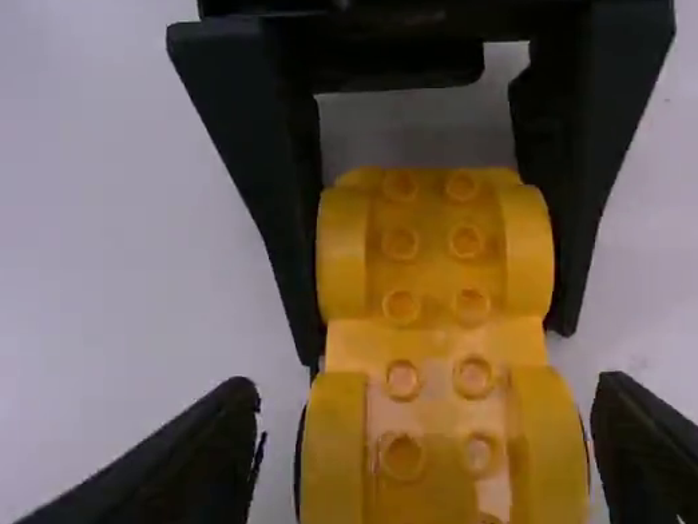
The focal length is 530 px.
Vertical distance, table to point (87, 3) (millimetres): 0
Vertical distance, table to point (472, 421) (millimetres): 23
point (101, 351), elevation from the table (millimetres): 0
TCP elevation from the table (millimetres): 42
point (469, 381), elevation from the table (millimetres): 23
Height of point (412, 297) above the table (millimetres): 25
